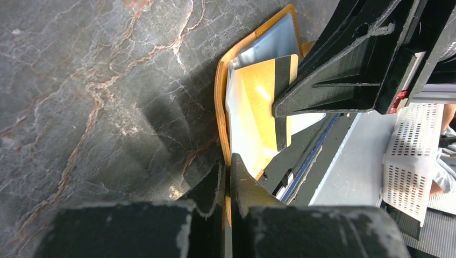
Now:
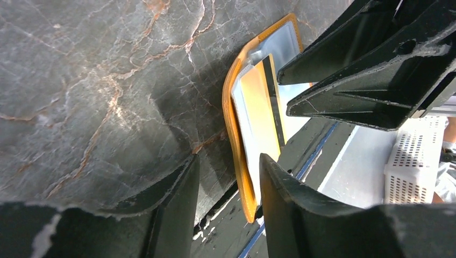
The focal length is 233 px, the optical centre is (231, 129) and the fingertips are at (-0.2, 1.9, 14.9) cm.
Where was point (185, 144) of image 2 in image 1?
[177, 154]
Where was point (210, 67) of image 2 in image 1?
[202, 68]
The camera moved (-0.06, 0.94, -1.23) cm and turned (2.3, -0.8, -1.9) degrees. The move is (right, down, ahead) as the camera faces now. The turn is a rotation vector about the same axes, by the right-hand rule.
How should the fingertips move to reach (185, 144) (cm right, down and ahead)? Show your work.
In image 1: (177, 154)
Lens distortion: small
Without the rotation = (177, 154) rotated by (-2.3, 0.8, 1.9) degrees = (179, 162)
Disparity in y = 162 - 144 = 18 px
Pixels from centre = 162 - 129 = 33 px
Depth = (focal length · move down - pixels from centre · move ahead) / disparity = (233 · 0.94 - 33 · (-1.23)) / 18 = (219.02 - (-40.59)) / 18 = 259.61 / 18 = 14.4 cm
Right of the camera = (x - centre x) · depth / focal length = (185 - 231) · 14.4 / 233 = -2.8 cm
Down from the camera = (y - centre y) · depth / focal length = (144 - 129) · 14.4 / 233 = 0.9 cm
From the fingertips = (right, down, depth) - fingertips = (-2.8, 0.9, 14.4) - (-0.2, 1.9, 14.9) = (-2.6, -1.0, -0.5) cm
Between the fingers? maybe
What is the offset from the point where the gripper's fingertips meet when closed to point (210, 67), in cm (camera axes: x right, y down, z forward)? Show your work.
In image 1: (202, 68)
Lens distortion: small
Without the rotation = (202, 68) rotated by (-2.3, 0.8, 1.9) degrees = (207, 77)
Disparity in y = 77 - 67 = 10 px
Pixels from centre = 77 - 129 = -52 px
Depth = (focal length · move down - pixels from centre · move ahead) / disparity = (233 · 0.94 - (-52) · (-1.23)) / 10 = (219.02 - 63.96) / 10 = 155.06 / 10 = 15.5 cm
Right of the camera = (x - centre x) · depth / focal length = (210 - 231) · 15.5 / 233 = -1.4 cm
Down from the camera = (y - centre y) · depth / focal length = (67 - 129) · 15.5 / 233 = -4.1 cm
From the fingertips = (right, down, depth) - fingertips = (-1.4, -4.1, 15.5) - (-0.2, 1.9, 14.9) = (-1.2, -6.0, 0.6) cm
Between the fingers? no
